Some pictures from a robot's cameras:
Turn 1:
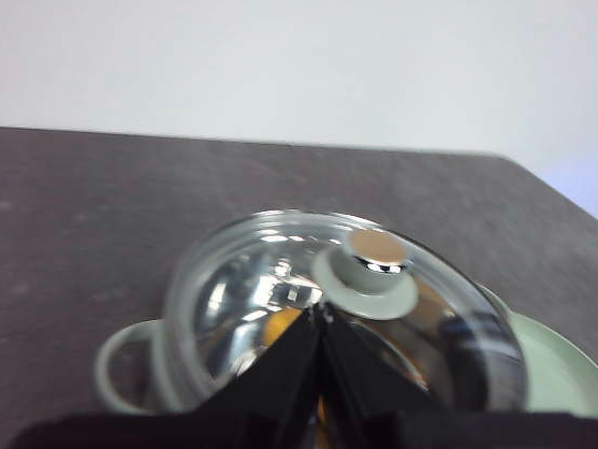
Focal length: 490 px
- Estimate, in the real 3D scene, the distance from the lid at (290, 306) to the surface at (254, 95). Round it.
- roughly 51 centimetres
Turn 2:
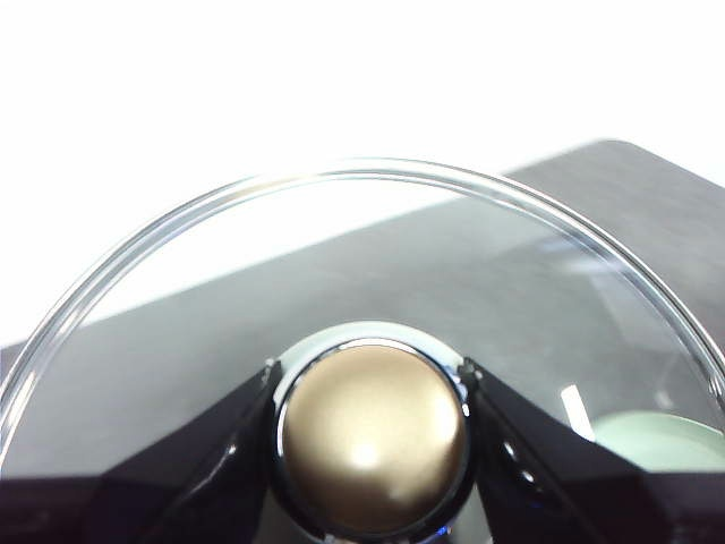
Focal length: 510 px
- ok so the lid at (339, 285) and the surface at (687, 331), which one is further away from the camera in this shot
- the lid at (339, 285)
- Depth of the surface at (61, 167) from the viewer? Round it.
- roughly 60 centimetres
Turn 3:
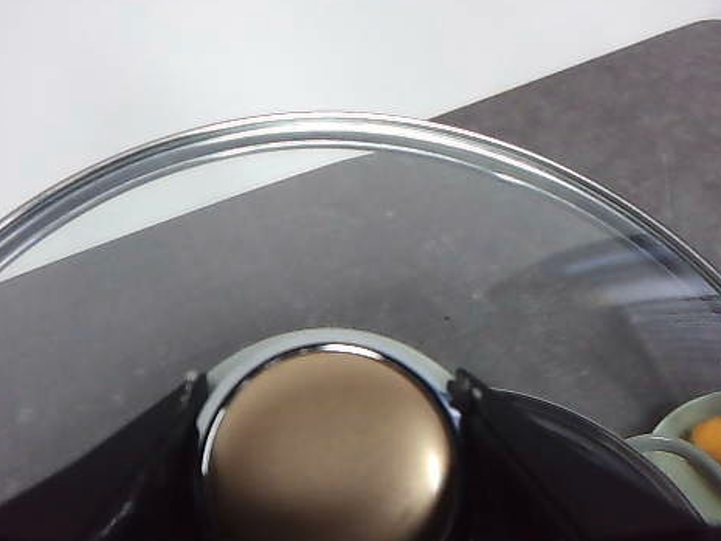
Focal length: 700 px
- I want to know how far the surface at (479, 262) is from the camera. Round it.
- roughly 72 centimetres
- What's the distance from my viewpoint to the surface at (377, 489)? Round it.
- roughly 10 centimetres
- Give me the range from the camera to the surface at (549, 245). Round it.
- roughly 73 centimetres
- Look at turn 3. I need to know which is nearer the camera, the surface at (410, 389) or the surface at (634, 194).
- the surface at (410, 389)
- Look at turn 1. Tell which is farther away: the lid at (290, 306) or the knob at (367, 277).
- the lid
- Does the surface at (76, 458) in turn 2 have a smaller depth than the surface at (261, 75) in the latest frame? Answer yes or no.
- yes
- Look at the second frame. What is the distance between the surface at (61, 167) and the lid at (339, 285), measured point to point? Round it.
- roughly 37 centimetres
